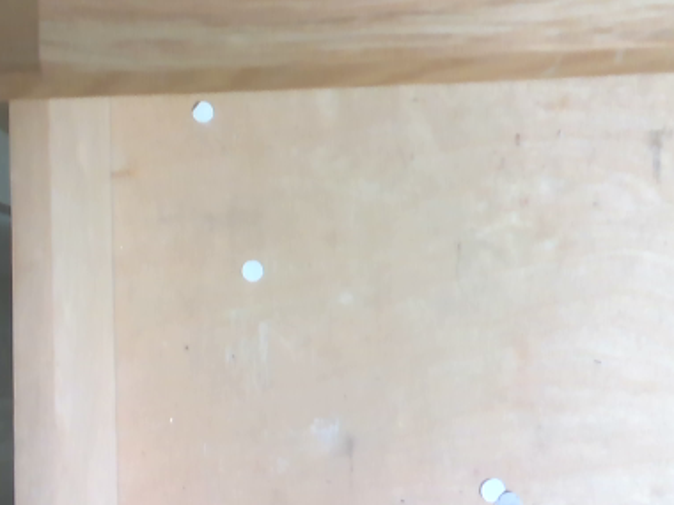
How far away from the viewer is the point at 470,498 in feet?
1.338

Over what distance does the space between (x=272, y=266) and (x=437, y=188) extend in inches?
2.73

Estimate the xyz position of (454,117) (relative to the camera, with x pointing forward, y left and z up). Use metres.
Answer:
(0.410, -0.045, 0.051)

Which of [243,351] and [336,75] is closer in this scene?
[336,75]

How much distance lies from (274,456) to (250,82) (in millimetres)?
219

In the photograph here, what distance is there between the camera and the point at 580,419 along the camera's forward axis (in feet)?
1.342

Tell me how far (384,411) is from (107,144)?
0.478 ft

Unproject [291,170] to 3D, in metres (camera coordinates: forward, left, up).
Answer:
(0.409, 0.017, 0.031)

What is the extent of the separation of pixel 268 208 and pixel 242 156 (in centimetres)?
2.2

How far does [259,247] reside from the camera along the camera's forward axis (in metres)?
0.408

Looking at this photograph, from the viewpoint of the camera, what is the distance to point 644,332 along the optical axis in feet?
1.344

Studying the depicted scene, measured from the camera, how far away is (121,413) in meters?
0.406

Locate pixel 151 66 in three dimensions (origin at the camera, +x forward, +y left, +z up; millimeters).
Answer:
(211, 37, 37)

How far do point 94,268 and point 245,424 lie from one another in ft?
0.273

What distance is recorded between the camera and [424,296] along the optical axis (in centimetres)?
40.9

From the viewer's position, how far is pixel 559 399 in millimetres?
409

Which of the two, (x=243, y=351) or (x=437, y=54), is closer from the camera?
(x=437, y=54)

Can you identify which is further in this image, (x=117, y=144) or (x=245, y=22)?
(x=117, y=144)

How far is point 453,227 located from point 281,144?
0.239 feet

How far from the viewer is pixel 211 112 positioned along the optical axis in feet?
1.340

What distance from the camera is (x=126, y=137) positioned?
0.408 metres
